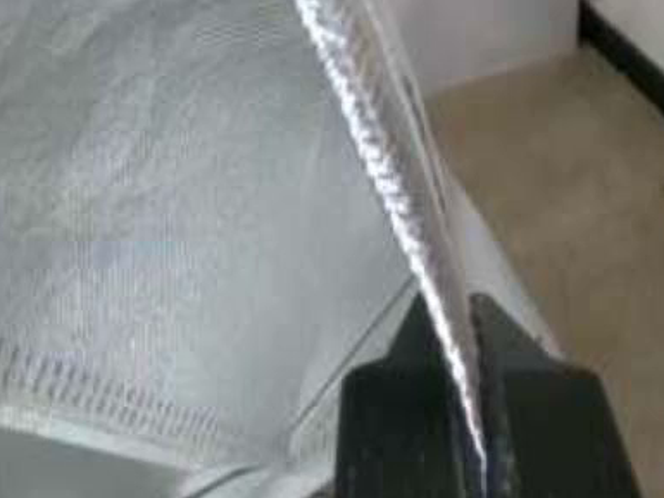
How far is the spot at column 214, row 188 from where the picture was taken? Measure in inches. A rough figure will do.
around 7 inches
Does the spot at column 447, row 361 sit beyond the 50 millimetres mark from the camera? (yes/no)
yes
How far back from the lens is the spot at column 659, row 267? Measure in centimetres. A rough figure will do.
around 110 centimetres
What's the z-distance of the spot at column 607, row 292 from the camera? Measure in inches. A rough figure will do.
around 43 inches
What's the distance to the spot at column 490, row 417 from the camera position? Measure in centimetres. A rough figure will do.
around 11 centimetres
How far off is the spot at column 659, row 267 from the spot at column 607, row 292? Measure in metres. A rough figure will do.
around 0.08 metres
